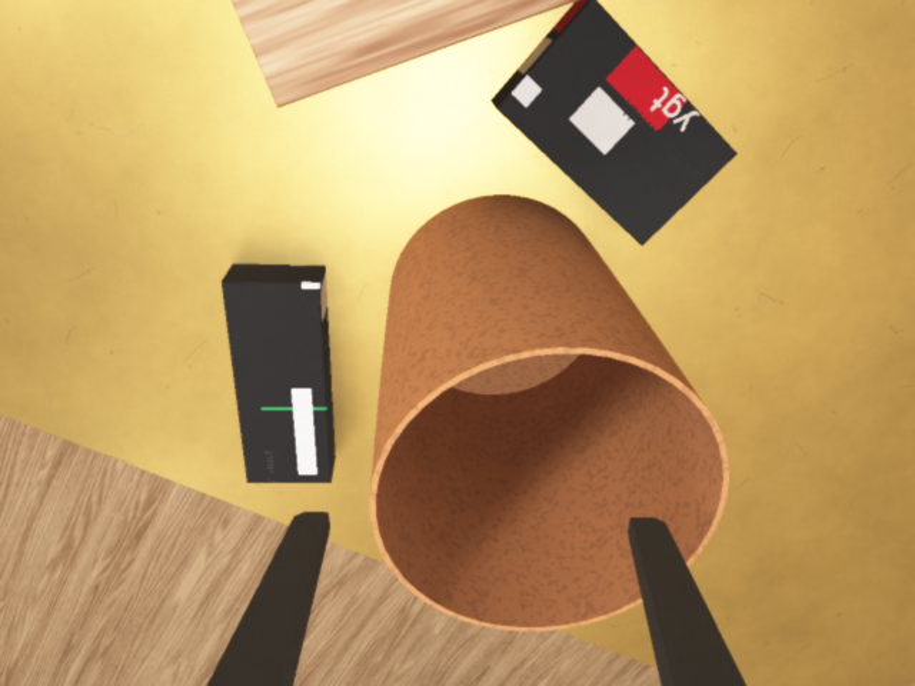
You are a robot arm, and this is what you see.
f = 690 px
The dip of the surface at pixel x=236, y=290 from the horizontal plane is 1°.
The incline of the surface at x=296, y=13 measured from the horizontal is 0°.
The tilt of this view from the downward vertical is 28°.
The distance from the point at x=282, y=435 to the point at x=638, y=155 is 235 mm.
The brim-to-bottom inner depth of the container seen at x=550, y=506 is 161 mm.
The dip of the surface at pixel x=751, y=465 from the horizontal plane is 0°.
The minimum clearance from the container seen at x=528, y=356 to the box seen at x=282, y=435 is 33 mm.
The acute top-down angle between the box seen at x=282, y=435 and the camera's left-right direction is 88°.
